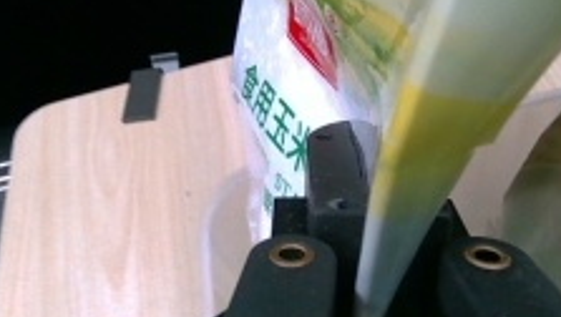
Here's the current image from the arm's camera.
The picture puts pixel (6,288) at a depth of 296mm.
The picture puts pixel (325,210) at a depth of 82mm.
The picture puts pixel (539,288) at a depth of 65mm.
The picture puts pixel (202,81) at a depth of 361mm.
